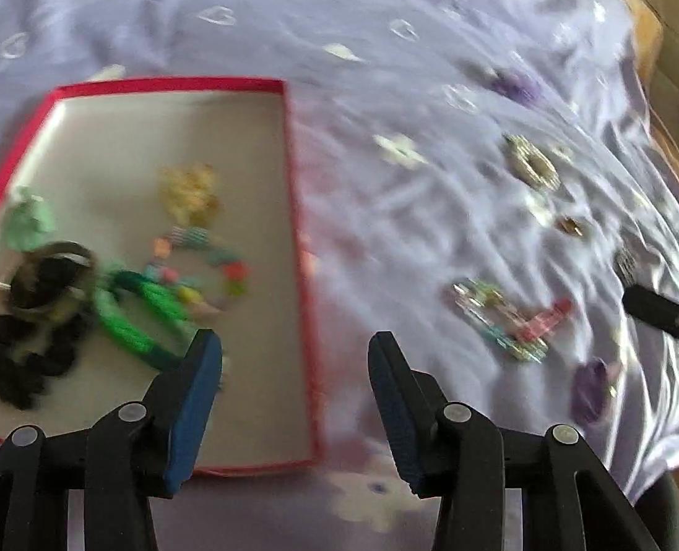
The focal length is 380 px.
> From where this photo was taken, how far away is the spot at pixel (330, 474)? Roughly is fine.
6 inches
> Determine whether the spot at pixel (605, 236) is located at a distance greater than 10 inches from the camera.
Yes
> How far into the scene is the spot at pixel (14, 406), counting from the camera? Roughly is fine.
5 inches
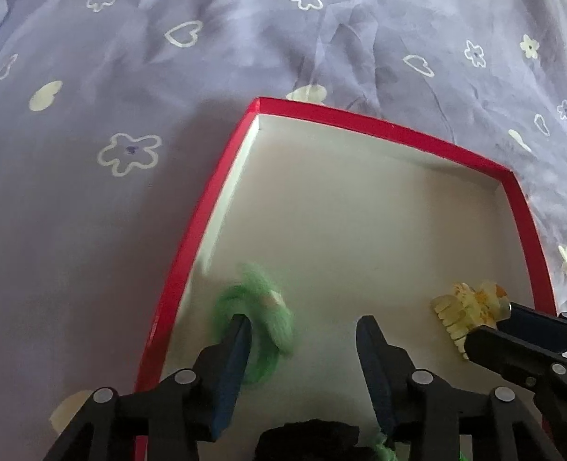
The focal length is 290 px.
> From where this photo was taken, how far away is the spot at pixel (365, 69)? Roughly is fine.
10 inches
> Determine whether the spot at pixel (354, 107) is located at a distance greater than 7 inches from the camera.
Yes
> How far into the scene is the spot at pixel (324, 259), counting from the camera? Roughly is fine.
6 inches
